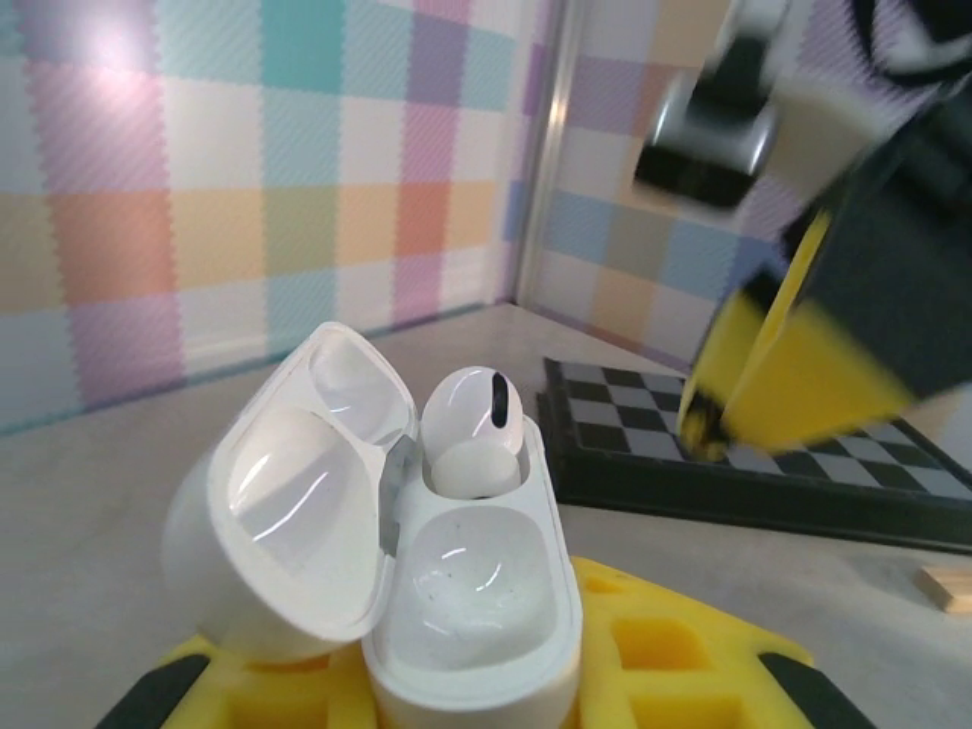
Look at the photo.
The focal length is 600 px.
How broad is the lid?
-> 0.022 metres
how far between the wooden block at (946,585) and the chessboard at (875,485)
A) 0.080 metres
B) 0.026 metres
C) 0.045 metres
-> A) 0.080 metres
